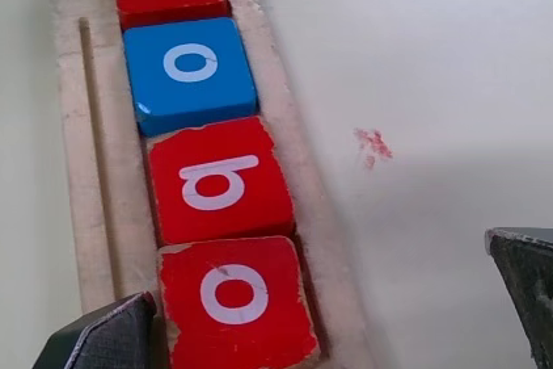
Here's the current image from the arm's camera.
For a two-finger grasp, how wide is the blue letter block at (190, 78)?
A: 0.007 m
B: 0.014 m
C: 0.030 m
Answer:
C
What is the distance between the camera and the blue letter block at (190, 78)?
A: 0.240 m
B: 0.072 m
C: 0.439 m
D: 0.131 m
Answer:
D
